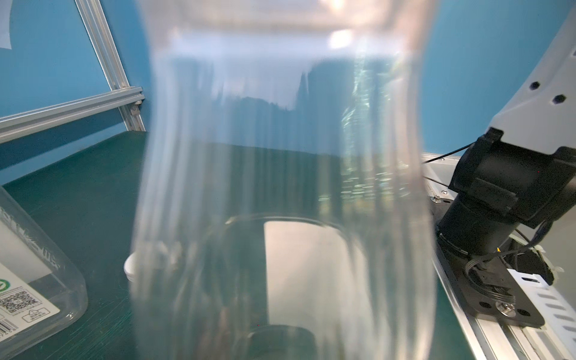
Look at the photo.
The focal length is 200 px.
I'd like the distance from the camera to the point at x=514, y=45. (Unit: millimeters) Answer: 361mm
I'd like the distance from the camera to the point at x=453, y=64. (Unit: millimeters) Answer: 396mm
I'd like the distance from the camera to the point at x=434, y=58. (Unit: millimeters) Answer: 396mm
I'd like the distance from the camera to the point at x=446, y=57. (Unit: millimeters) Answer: 393mm
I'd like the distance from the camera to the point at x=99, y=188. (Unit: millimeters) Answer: 343mm
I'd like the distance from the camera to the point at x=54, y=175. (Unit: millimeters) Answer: 374mm
